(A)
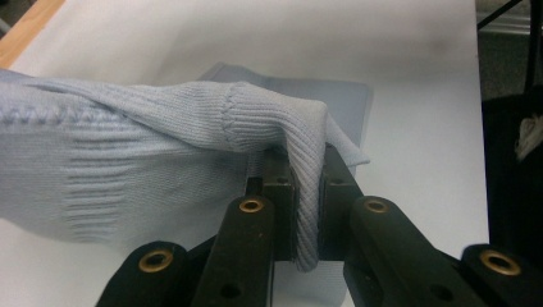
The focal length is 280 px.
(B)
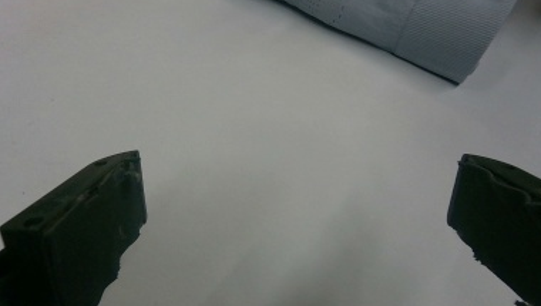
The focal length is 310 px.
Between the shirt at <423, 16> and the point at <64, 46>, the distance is 249 millimetres.
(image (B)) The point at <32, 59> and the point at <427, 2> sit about 270 millimetres from each other.
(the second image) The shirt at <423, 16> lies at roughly 213 millimetres from the camera.
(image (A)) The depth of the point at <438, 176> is 192 millimetres.
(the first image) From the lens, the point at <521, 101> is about 275 millimetres away.
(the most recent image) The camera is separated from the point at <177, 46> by 220 millimetres.
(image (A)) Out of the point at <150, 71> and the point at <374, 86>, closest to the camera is the point at <374, 86>.
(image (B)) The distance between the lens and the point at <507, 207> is 71 millimetres.
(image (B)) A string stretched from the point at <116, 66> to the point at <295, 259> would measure 168 millimetres.
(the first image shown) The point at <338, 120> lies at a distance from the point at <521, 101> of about 204 millimetres.
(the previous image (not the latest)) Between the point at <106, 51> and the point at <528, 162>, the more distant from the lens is the point at <106, 51>.
